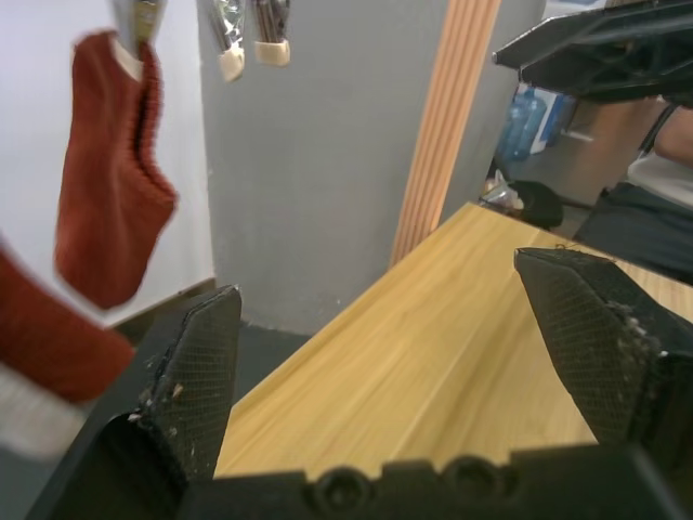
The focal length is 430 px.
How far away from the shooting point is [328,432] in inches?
10.33

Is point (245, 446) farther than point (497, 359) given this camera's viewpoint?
No

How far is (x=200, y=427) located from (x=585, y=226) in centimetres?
104.6

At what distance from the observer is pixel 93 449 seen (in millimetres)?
59

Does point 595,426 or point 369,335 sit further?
point 369,335

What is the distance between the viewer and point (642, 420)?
2.52 inches

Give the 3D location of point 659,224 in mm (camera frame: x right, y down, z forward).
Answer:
(680, -75, 922)

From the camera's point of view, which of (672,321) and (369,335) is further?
(369,335)

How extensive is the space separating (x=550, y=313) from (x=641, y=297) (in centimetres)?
2.1

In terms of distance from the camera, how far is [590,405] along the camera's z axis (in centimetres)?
7.7

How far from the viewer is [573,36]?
13.8 centimetres

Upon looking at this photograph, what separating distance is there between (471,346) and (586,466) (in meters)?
0.316

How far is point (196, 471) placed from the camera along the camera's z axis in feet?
0.230

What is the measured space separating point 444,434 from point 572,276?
224 mm

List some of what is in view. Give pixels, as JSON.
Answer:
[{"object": "red sock", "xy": [107, 183]}]

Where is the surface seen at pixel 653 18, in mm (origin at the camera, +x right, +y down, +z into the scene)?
(91, -72, 127)

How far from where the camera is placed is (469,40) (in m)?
0.412

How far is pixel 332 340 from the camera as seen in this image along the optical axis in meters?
0.329
